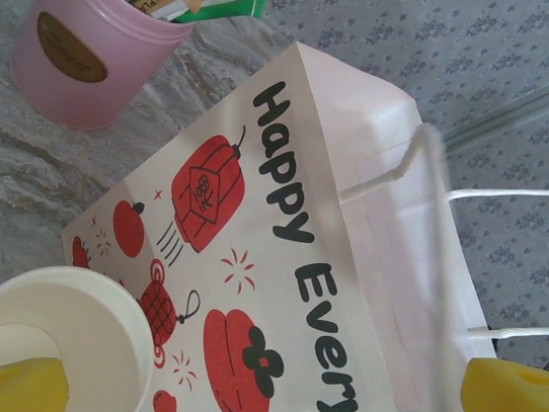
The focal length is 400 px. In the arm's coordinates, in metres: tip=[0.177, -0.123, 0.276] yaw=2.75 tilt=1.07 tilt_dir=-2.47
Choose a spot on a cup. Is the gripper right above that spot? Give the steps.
Cup: pixel (96, 357)
Where the gripper would land: (7, 398)
Gap right in the image ≈ 0.019 m
Gap up in the image ≈ 0.021 m
Image right, in the arm's axes = (cos(yaw), sin(yaw)) = (cos(2.75), sin(2.75)) = (-0.924, 0.382)
Image up, in the arm's axes = (-sin(yaw), cos(yaw)) = (-0.382, -0.924)
Move = gap right × image right + gap up × image up = 0.019 × (-0.924, 0.382) + 0.021 × (-0.382, -0.924) = (-0.026, -0.012) m
Goal = tip + move = (0.177, -0.123) + (-0.026, -0.012) = (0.151, -0.135) m
Distance to move = √((-0.026)² + (-0.012)²) = 0.029 m
Lined up (within 0.02 m)? 0.029 ≥ 0.02, so no
